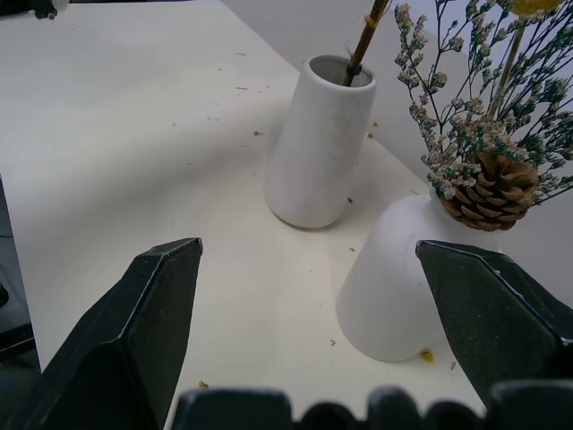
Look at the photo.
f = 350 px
Find the distance between point (138, 277) and the camera.
A: 133 millimeters
B: 69 millimeters

B

How far is point (254, 353) from me, looking through this camera?
A: 460 millimeters
B: 836 millimeters
C: 253 millimeters
D: 1519 millimeters

C

Could you estimate how far point (325, 140) is from the camera?
A: 270 millimeters
B: 473 millimeters
C: 828 millimeters

A

